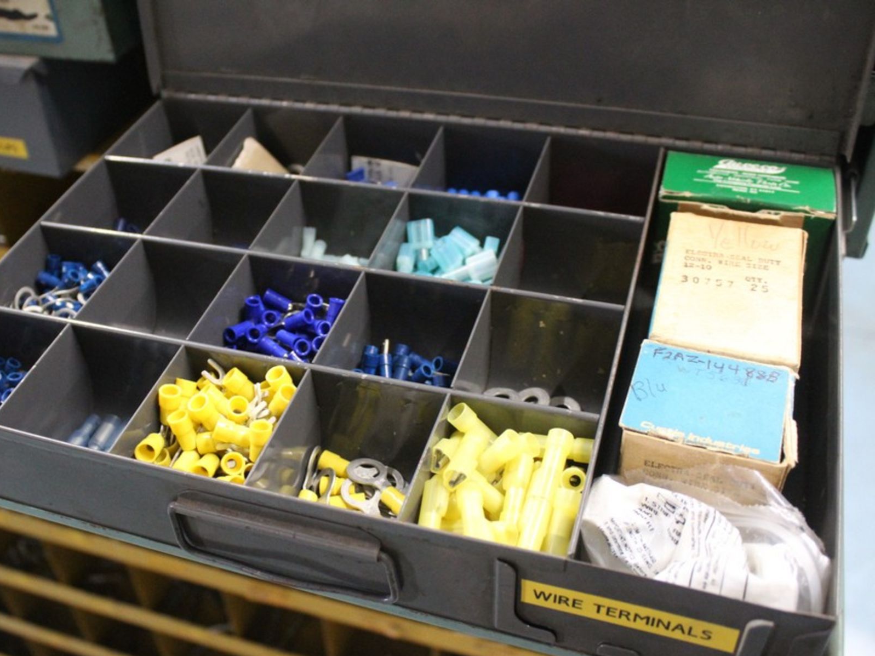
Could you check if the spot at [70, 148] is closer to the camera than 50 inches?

Yes.

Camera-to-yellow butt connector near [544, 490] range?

18.4 inches.

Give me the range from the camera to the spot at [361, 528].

17.3 inches.

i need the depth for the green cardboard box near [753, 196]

21.1 inches.

